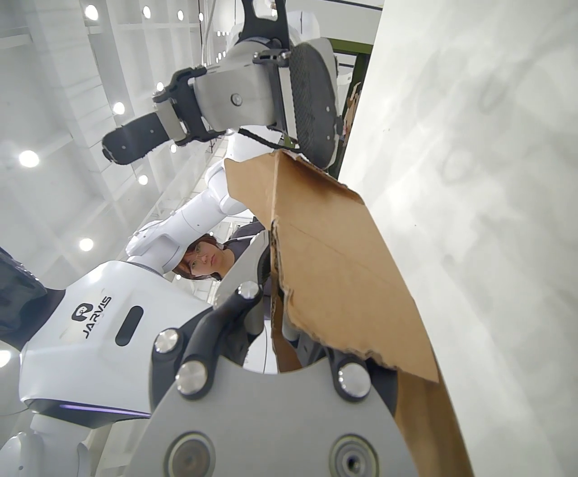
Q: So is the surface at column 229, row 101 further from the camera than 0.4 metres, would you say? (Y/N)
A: N
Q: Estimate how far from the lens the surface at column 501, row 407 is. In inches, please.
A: 6.1 inches
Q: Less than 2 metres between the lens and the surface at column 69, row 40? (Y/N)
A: N
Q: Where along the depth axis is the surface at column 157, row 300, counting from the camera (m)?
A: 0.415 metres
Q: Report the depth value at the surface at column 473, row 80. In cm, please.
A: 21.1 centimetres
